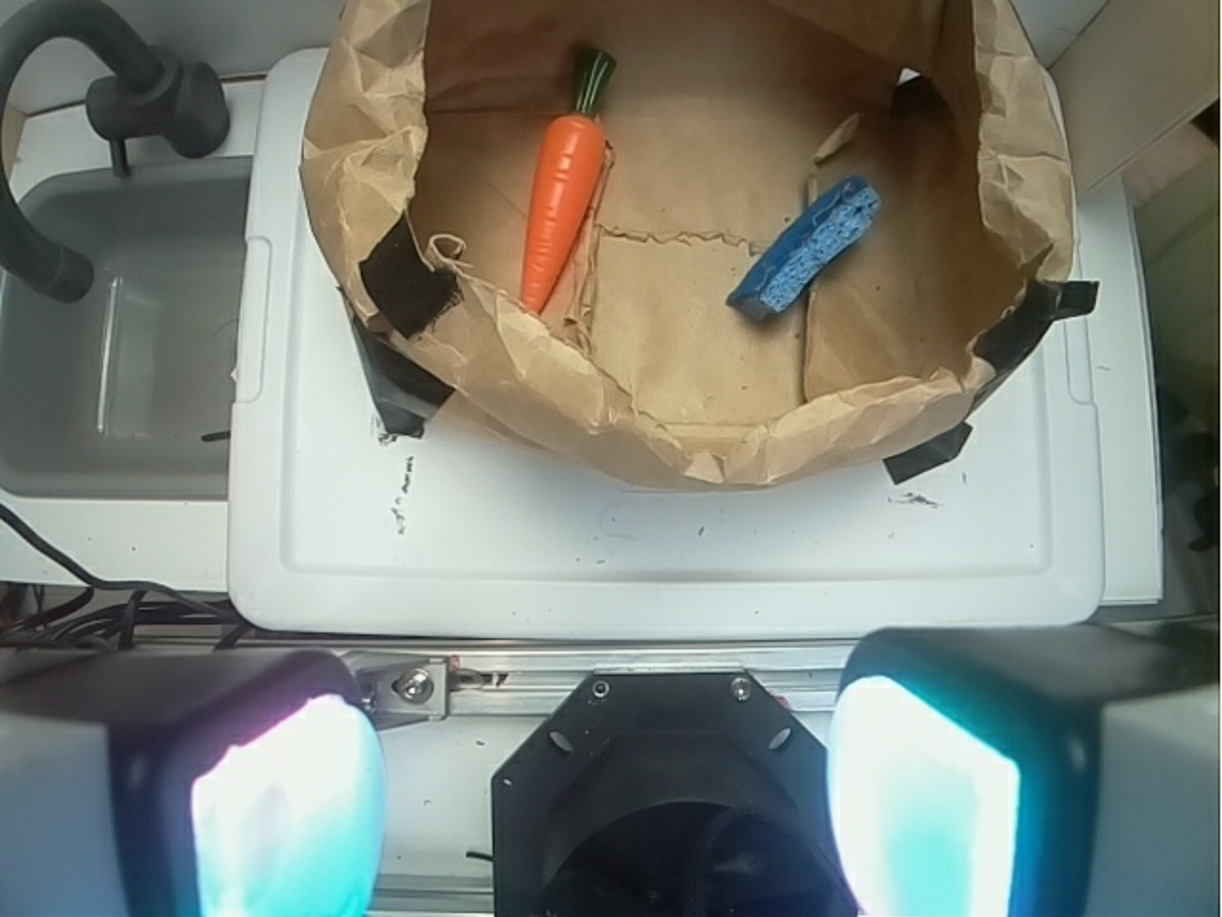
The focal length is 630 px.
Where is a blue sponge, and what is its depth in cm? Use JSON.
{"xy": [808, 249], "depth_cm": 26.8}
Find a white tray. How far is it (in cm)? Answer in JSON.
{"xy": [669, 556], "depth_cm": 28.7}
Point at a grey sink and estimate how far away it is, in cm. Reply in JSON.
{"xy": [115, 363], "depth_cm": 32.0}
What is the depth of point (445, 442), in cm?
29.5
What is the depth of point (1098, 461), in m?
0.285
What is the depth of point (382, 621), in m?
0.288
